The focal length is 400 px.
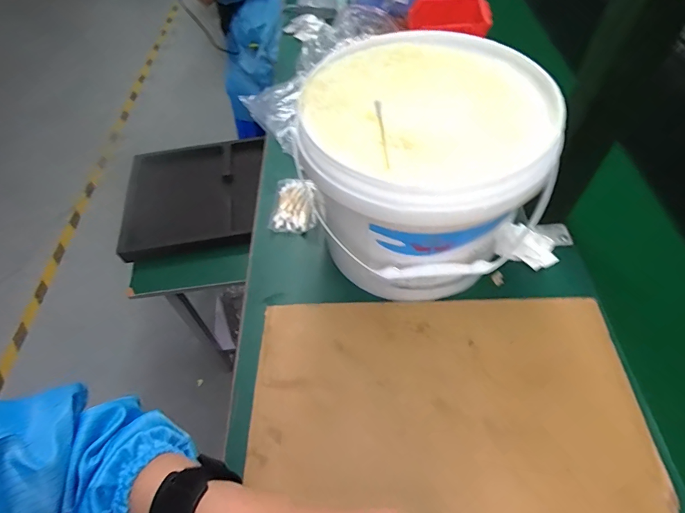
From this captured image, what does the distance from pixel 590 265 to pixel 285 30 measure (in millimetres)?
725

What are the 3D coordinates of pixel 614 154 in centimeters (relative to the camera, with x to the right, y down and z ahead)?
(36.9, -13.9, 54.5)

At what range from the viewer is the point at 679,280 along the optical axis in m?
0.538

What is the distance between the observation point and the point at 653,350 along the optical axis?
54.4cm

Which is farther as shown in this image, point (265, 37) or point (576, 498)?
point (265, 37)

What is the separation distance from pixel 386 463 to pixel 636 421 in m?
0.222

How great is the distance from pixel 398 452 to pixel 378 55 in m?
0.382

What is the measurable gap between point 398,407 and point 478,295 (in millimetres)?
154

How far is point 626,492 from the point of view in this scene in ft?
1.058

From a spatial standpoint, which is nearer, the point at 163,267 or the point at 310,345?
the point at 310,345

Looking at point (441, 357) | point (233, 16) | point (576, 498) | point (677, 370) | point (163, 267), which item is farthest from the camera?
point (233, 16)

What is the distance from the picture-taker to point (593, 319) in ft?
1.342

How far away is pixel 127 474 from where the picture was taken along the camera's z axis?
0.286m

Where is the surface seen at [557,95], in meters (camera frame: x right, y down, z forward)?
(0.182, -0.136, 0.340)

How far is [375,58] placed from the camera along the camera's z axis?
41.1cm

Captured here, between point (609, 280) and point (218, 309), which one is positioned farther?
point (218, 309)

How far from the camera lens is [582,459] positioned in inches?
13.29

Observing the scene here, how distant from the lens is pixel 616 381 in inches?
14.71

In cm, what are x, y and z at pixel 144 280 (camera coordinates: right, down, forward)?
(-39.1, 4.7, 79.4)

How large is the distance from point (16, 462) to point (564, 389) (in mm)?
424

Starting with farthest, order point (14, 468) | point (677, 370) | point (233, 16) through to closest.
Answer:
point (233, 16), point (677, 370), point (14, 468)

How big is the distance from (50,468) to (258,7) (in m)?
1.200

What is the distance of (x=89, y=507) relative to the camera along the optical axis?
0.869 feet
